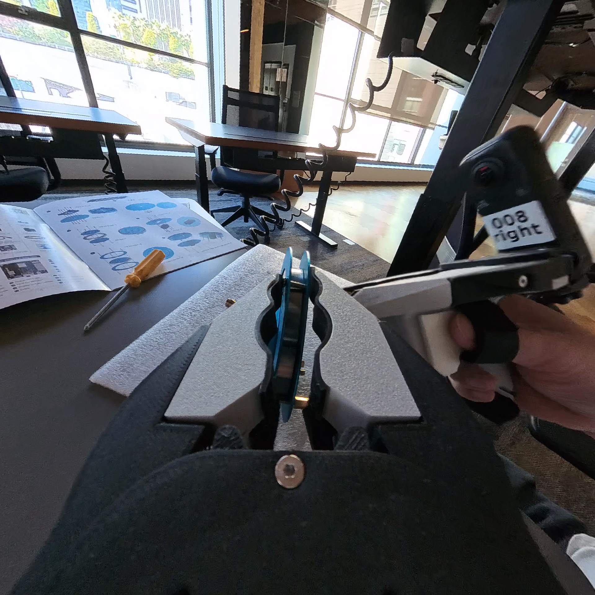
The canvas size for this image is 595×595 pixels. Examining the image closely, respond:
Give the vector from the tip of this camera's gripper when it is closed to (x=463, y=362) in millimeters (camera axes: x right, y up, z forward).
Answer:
(110, -57, 12)

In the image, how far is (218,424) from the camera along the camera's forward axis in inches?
2.49

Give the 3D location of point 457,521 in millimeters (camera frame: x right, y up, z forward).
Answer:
(28, -39, 43)

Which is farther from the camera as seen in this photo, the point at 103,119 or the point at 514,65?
the point at 103,119

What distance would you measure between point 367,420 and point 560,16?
2.371ft

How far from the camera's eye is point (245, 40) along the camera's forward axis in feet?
7.86

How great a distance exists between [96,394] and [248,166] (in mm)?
1397

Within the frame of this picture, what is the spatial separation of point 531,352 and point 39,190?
5.796ft

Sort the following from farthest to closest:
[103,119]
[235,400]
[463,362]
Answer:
[103,119]
[463,362]
[235,400]

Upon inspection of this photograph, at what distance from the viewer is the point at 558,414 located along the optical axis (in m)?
0.15

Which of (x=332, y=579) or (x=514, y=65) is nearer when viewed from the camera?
(x=332, y=579)

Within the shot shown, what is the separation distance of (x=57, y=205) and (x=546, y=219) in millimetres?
628

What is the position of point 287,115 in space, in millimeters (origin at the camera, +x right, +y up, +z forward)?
(-119, 2151, 2944)

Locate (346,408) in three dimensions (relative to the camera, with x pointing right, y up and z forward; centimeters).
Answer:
(1.3, -3.0, 6.6)

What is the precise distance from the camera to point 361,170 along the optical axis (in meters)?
4.53

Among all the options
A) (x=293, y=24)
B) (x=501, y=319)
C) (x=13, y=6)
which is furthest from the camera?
(x=293, y=24)

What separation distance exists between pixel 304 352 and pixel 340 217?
2.94m

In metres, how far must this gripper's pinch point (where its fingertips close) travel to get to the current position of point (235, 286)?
0.18

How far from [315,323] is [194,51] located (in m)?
3.75

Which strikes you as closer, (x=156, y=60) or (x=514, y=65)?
(x=514, y=65)

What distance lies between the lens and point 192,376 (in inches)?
2.95

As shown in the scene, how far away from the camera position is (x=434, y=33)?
52.0 centimetres

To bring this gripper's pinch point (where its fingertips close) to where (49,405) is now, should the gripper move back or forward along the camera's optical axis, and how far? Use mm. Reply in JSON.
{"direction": "forward", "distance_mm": 27}

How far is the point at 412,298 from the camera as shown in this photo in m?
0.13

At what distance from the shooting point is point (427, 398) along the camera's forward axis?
6.8 cm

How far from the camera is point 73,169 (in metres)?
2.38

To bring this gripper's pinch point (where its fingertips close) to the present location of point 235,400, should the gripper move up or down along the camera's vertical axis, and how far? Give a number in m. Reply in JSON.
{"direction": "down", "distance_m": 0.042}
